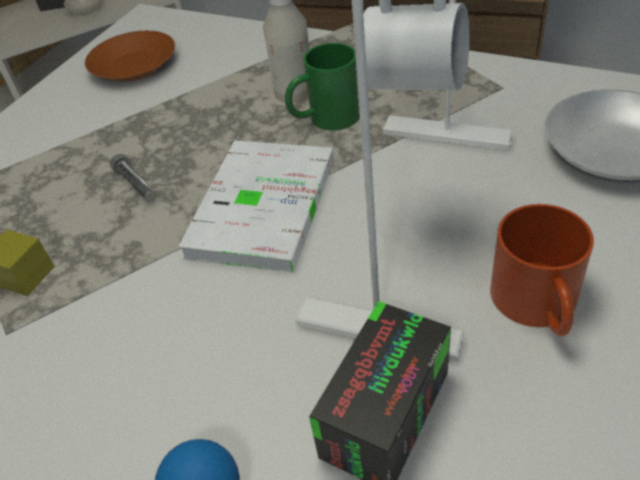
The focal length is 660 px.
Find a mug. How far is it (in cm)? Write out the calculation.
Position in the image: (328, 87)
Opposite edges: (318, 45), (323, 129)
Size in pixels = sqrt((323 - 318)^2 + (129 - 45)^2) = 84 px
Actual size ≈ 10.8 cm
Depth = focal length * actual size / size in pixels = 660 * 10.8 / 84 = 84.9 cm
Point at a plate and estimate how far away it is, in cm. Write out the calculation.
Position in the image: (130, 55)
Opposite edges: (85, 65), (174, 47)
Size in pixels = sqrt((174 - 85)^2 + (65 - 47)^2) = 91 px
Actual size ≈ 14.0 cm
Depth = focal length * actual size / size in pixels = 660 * 14.0 / 91 = 101.5 cm
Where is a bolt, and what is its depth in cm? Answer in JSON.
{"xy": [132, 176], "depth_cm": 82.0}
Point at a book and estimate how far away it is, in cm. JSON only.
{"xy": [259, 206], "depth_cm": 75.5}
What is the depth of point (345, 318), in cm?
64.2
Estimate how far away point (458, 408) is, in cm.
57.9
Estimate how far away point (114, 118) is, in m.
0.952
